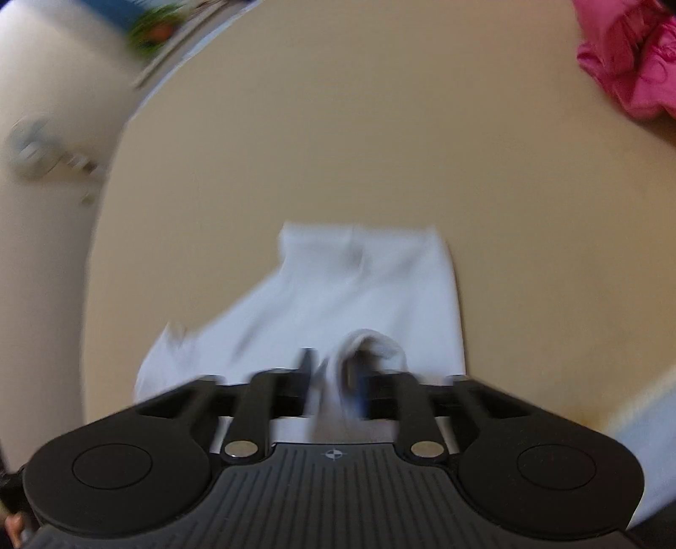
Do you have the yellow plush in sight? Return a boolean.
False

depth check: the surface at (512, 213) beyond the tan tabletop at (338, 126)? Return a boolean.
False

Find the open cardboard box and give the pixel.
I don't see any open cardboard box in this image.

From the camera, how far is the surface at (543, 64)? Reply in plain English.
Its depth is about 0.244 m.

